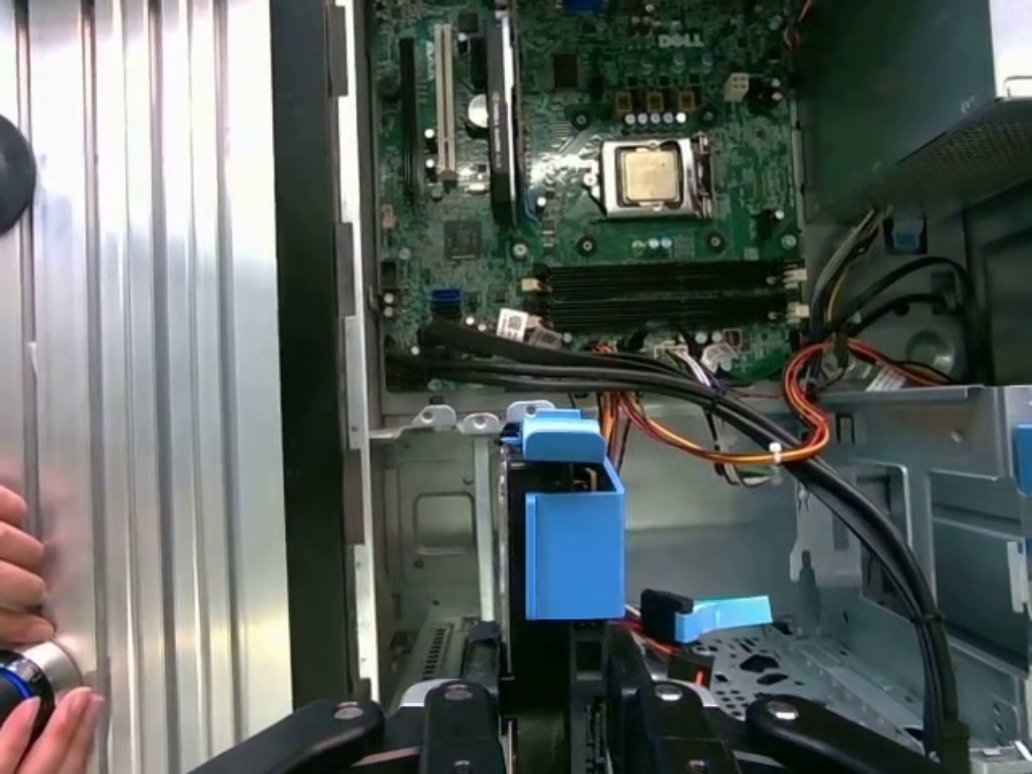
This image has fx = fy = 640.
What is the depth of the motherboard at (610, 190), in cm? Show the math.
Physical span ≈ 24.2 cm
Endpoints: (379, 190), (795, 190)
Span in the image = 795 - 379 = 416 px
Distance = focal length * physical span / span in the image = 640 * 24.2 / 416 = 37.2 cm
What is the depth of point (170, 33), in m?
0.384
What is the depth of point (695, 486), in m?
0.381
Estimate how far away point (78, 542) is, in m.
0.375
